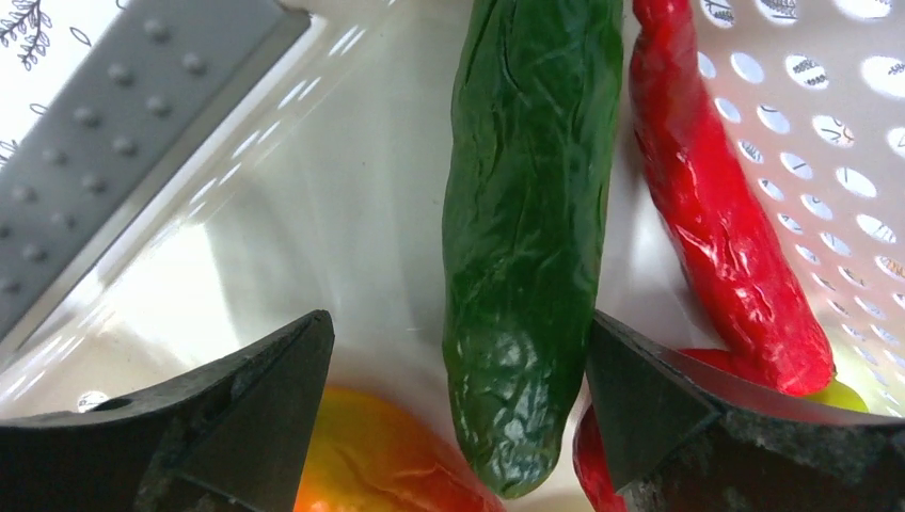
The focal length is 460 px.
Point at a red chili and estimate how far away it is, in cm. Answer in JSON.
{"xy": [743, 282], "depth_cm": 14.1}
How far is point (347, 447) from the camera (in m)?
0.14
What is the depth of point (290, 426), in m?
0.11
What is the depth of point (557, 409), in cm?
11.1
